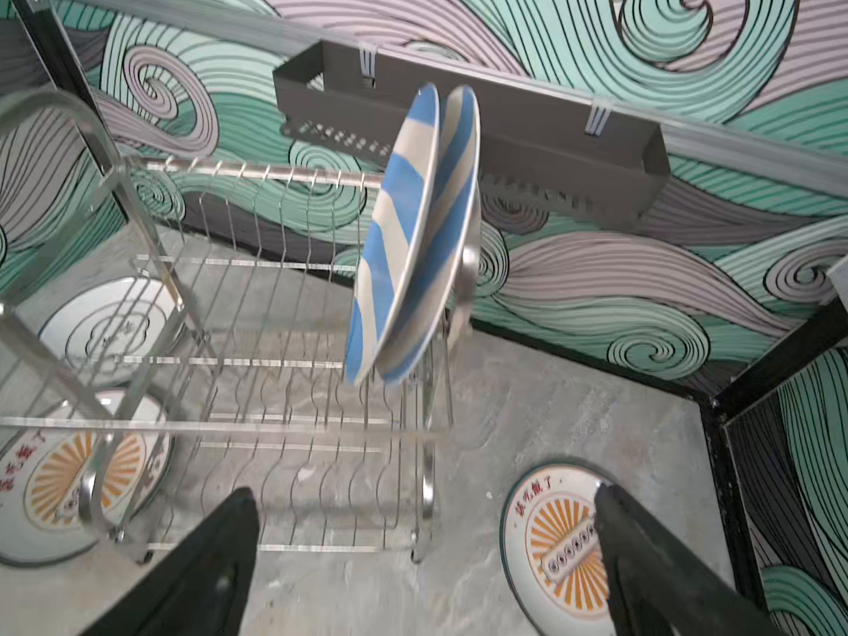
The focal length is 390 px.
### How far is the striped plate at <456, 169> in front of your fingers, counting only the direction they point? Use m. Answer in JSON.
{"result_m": 0.172}

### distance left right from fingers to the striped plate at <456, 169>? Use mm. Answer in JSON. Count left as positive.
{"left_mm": -22}

